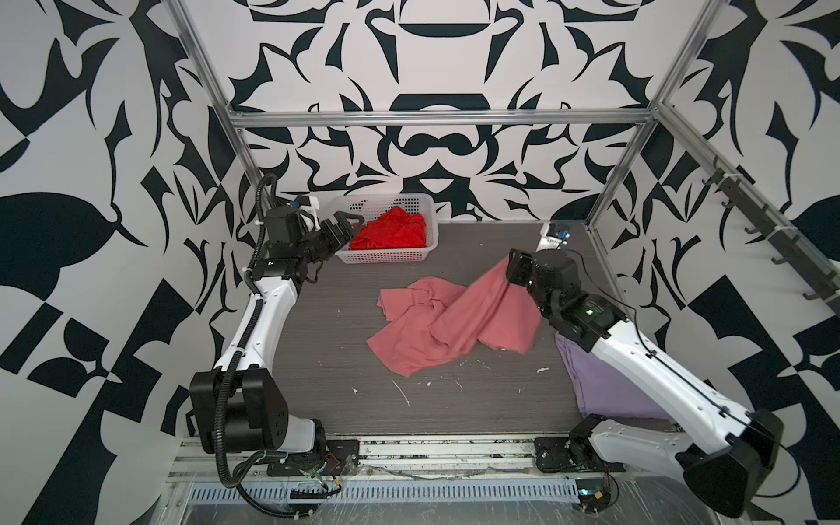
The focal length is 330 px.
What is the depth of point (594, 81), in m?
0.891
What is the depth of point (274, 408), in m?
0.455
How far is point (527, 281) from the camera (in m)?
0.645
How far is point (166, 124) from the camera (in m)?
0.741
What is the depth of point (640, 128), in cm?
97.1
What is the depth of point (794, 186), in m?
0.608
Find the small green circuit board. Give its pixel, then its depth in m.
(593, 493), 0.716 m
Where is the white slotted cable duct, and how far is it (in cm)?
(504, 488), 71.5 cm
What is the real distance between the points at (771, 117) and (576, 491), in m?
0.854
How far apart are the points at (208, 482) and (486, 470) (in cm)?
60.8
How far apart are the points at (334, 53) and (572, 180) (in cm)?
84.4
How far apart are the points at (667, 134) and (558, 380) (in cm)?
70.3
